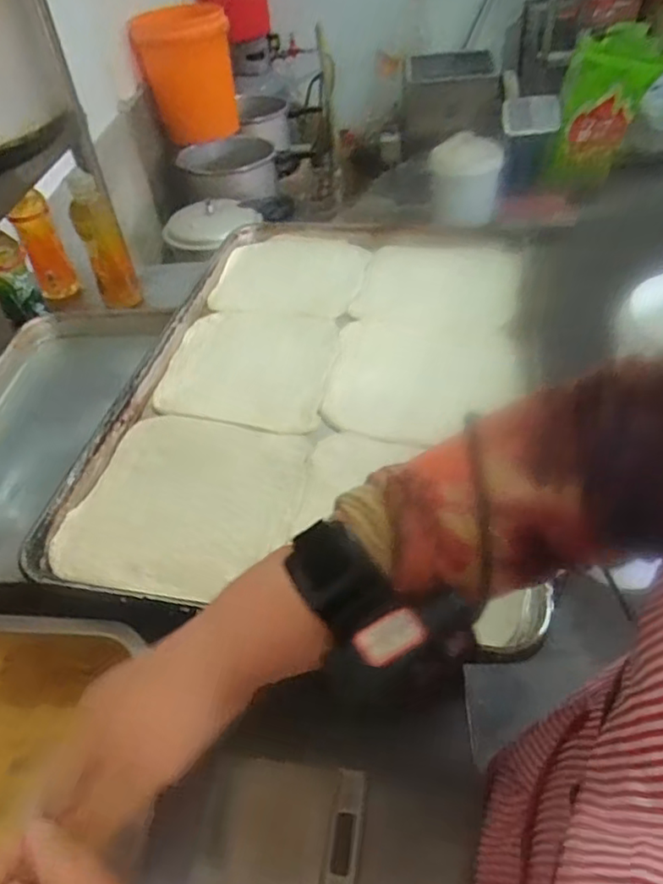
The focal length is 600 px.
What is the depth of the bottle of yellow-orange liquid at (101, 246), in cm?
101.1
